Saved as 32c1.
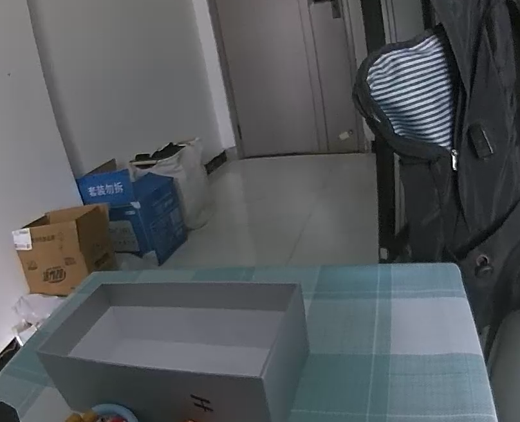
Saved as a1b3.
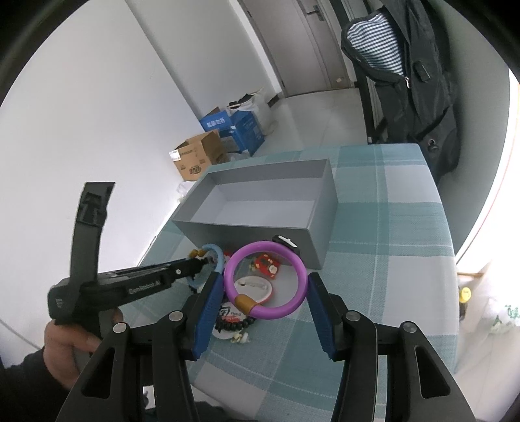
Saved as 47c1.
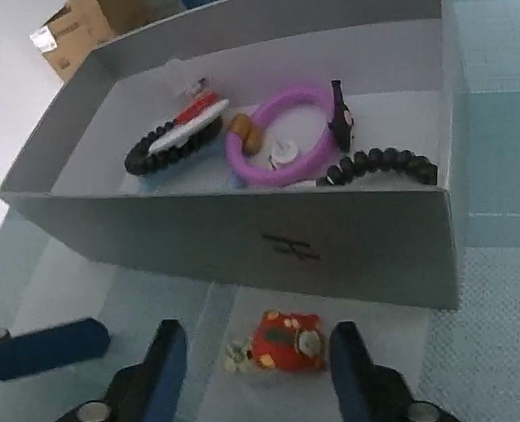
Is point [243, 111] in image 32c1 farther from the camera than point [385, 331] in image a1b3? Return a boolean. true
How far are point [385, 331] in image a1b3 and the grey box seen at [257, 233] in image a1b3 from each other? about 0.13 metres
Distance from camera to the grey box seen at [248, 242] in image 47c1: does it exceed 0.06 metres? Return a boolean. true
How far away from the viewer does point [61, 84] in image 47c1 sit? about 1.04 metres
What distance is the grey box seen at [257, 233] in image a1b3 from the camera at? about 0.18 metres
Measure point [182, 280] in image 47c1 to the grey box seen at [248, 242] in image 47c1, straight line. about 0.07 metres
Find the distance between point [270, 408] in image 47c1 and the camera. about 0.12 metres
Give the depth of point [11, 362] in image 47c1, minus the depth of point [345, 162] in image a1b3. -0.14 metres
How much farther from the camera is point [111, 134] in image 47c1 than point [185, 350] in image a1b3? 0.16 metres
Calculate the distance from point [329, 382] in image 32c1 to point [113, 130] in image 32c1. about 1.61 metres
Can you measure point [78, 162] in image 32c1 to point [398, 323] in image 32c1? about 1.42 metres
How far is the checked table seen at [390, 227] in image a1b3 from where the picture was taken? about 0.18 metres
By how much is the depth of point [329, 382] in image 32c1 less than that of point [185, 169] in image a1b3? 0.80 metres
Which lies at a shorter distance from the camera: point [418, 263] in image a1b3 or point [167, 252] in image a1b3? point [418, 263] in image a1b3
